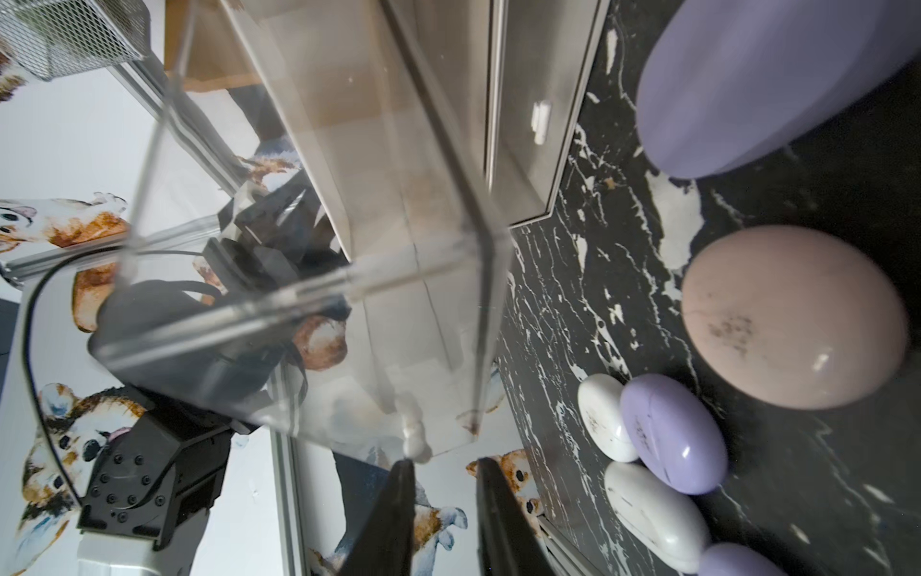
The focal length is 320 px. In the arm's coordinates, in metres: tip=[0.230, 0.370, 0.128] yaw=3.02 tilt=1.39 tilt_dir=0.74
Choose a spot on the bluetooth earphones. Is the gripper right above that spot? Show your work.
Bluetooth earphones: pixel (793, 318)
Spot straight below the gripper: (740, 382)
Error right in the picture ≈ -0.016 m (measured in the arm's xy plane; from this camera angle, the point appears right of the landing spot)
Error up in the picture ≈ 0.023 m
Picture right, in the arm's axes = (cos(yaw), sin(yaw)) = (cos(3.02), sin(3.02)) = (-0.993, 0.121)
Picture up, in the arm's axes = (-sin(yaw), cos(yaw)) = (-0.121, -0.993)
Move = error right × picture right + error up × picture up = -0.016 × (-0.993, 0.121) + 0.023 × (-0.121, -0.993) = (0.013, -0.025) m
Target = tip + move = (0.230, 0.370) + (0.013, -0.025) = (0.243, 0.345) m
Length of the move = √(0.013² + (-0.025)²) = 0.028 m
Lined up (within 0.02 m)? 0.028 ≥ 0.02, so no
